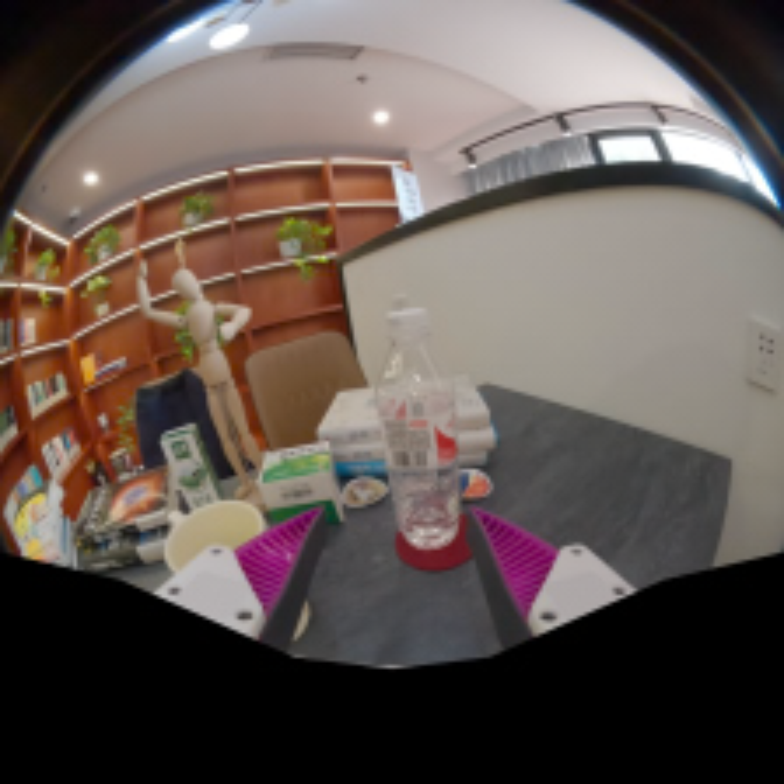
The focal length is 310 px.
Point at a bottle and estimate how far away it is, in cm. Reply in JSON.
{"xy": [414, 404], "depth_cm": 21.5}
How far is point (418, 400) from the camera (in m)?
0.214
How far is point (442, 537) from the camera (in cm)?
26.7
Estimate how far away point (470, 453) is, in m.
0.383
